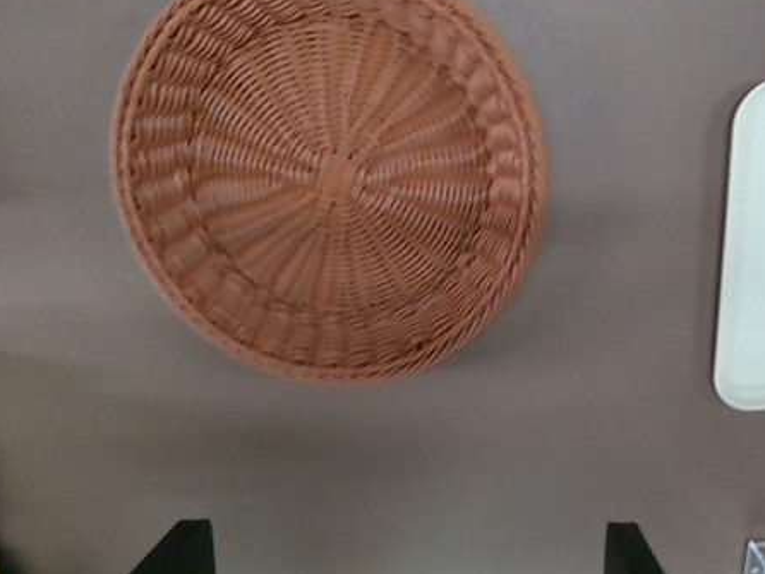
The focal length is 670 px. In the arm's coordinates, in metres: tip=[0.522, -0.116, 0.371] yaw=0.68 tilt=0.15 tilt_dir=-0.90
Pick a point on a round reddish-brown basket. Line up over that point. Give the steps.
Round reddish-brown basket: pixel (331, 168)
Going straight down, the gripper lands at: (445, 242)
Offset right in the picture ≈ -0.082 m
Offset up in the picture ≈ 0.056 m
Picture right, in the arm's axes = (cos(yaw), sin(yaw)) = (cos(0.68), sin(0.68)) = (0.778, 0.629)
Picture up, in the arm's axes = (-sin(yaw), cos(yaw)) = (-0.629, 0.778)
Move = offset right · picture right + offset up · picture up = -0.082 · (0.778, 0.629) + 0.056 · (-0.629, 0.778) = (-0.099, -0.008) m
Goal = tip + move = (0.522, -0.116) + (-0.099, -0.008) = (0.423, -0.124) m
Length of the move = √((-0.099)² + (-0.008)²) = 0.099 m
Lined up to begin with (within 0.02 m)? 0.099 ≥ 0.02, so no
